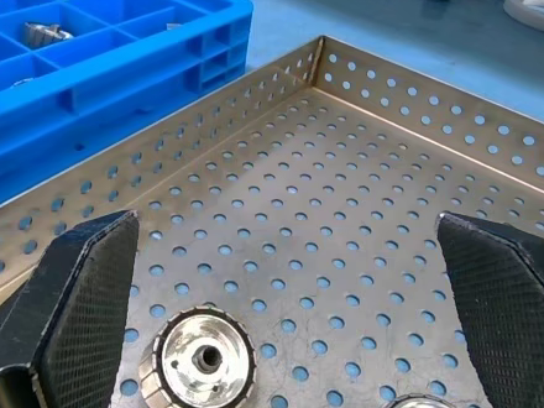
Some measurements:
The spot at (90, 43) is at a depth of 11.0 inches.
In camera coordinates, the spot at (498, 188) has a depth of 12.2 inches.
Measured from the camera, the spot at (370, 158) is 12.1 inches away.
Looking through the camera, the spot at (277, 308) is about 8.4 inches away.
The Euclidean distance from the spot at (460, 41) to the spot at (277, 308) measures 14.9 inches.
